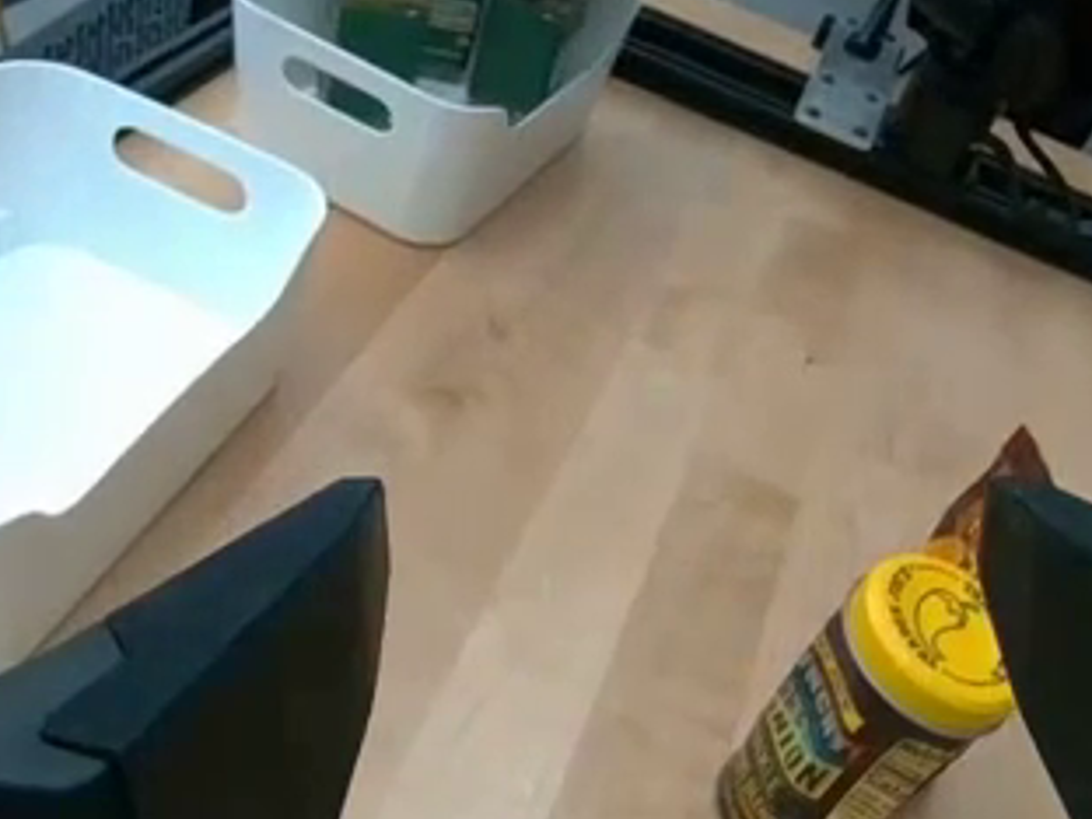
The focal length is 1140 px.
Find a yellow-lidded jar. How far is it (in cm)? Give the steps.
Pixel: (894, 691)
Endpoints: (800, 659), (925, 786)
Size in pixels = sqrt((925 - 800)^2 + (786 - 659)^2) = 178 px
Actual size: about 4.5 cm
Depth = focal length * actual size / size in pixels = 1140 * 4.5 / 178 = 28.8 cm
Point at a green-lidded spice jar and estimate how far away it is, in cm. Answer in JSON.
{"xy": [530, 26], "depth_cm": 54.8}
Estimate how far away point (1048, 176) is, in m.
0.713
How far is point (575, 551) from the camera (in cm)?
42.1
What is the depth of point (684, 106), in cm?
70.4
